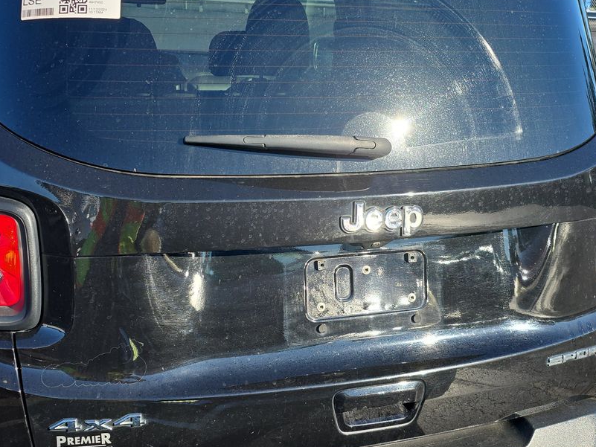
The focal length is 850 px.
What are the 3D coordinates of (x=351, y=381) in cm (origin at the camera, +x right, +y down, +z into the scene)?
(12, 35, 190)

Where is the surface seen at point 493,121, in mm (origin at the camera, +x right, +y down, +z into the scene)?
(485, -253, 2100)

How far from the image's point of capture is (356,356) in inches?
75.1

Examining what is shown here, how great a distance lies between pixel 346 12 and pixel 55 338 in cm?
99

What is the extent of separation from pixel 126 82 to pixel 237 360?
0.65 meters

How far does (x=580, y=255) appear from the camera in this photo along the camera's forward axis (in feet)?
7.01

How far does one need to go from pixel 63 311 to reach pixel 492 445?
1.04 meters

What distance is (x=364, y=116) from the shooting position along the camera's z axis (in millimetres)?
1952

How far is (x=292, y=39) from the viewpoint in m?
1.94

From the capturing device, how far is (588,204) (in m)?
2.13

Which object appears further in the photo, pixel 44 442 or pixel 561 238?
pixel 561 238

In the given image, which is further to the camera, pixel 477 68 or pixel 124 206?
pixel 477 68

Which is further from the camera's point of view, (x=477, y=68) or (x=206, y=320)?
(x=477, y=68)

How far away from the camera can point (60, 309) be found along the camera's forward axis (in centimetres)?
175

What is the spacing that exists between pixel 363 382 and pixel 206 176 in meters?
0.58

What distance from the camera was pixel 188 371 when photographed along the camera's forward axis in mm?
1799

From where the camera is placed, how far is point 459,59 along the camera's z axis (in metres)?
2.11

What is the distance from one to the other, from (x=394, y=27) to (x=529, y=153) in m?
0.46

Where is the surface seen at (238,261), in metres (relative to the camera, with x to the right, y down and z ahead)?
(-0.13, 0.08, 1.82)

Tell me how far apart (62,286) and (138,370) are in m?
0.23

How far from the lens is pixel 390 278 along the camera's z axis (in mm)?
1932
